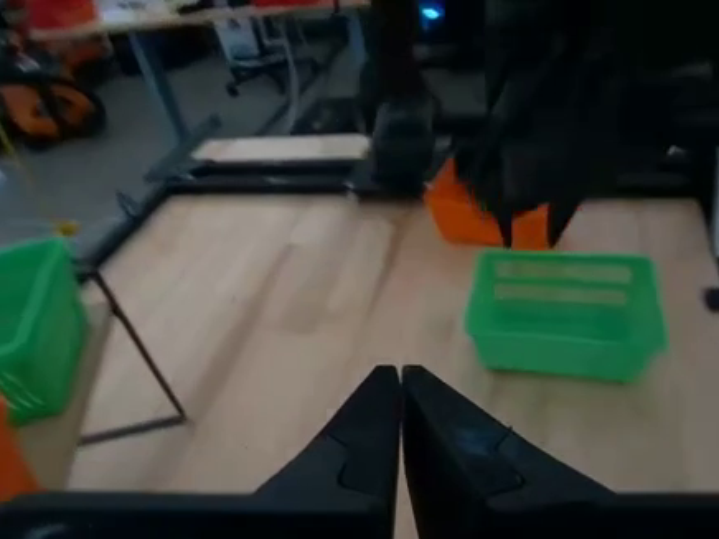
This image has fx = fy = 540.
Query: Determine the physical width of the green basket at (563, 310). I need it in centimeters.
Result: Approx. 15.9cm
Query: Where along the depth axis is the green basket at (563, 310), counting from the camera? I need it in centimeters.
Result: Approx. 52.1cm
